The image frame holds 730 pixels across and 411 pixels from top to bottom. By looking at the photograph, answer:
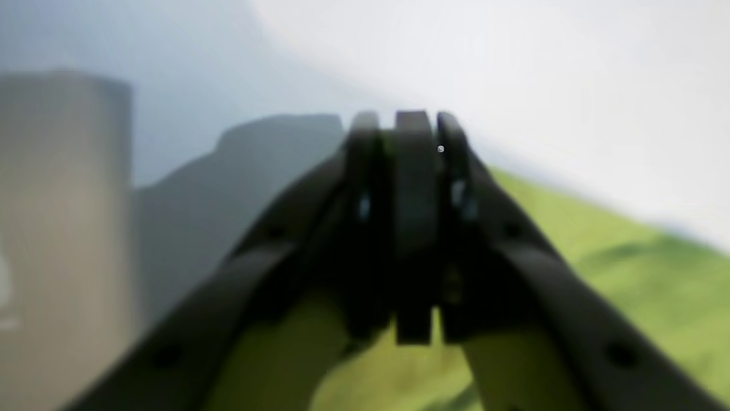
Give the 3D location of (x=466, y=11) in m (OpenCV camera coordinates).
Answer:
(0.028, -0.053, 0.145)

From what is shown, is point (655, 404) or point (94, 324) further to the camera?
point (94, 324)

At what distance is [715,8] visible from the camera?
0.475 ft

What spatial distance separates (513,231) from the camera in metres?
0.088

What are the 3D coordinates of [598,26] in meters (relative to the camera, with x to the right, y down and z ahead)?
(0.066, -0.051, 0.146)

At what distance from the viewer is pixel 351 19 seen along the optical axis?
14.5 centimetres

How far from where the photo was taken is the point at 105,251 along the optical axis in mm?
161

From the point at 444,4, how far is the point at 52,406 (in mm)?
166

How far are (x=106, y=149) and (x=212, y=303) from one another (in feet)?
0.322

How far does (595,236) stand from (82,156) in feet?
0.495

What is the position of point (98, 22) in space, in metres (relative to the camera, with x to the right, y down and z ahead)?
(-0.070, -0.048, 0.145)

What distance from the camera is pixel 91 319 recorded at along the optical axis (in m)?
0.166

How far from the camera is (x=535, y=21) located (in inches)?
5.73

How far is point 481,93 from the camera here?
0.494ft

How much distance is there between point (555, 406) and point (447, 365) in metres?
0.110

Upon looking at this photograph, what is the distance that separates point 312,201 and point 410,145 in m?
0.022

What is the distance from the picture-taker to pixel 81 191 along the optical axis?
156 millimetres

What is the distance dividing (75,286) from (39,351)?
0.024 metres

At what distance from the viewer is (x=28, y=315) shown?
165 mm

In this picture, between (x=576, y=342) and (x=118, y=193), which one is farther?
(x=118, y=193)

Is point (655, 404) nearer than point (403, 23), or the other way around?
point (655, 404)
